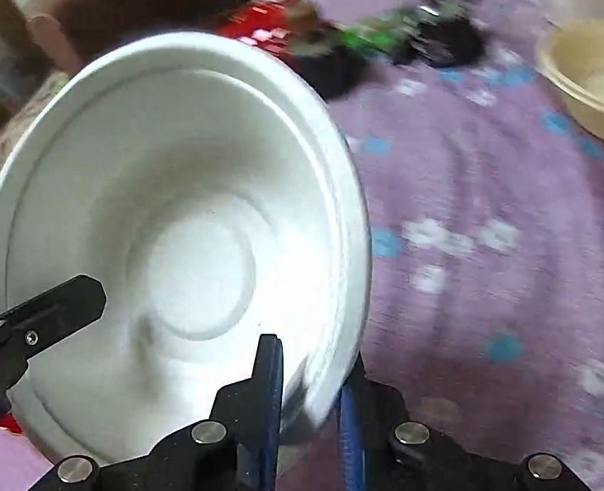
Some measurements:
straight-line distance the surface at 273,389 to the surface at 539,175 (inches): 9.8
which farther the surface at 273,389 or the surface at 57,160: surface at 57,160
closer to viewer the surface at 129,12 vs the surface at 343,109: surface at 343,109
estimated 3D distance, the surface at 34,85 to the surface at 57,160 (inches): 134.1
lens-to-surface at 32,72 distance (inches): 105.1
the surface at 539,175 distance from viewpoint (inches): 10.3
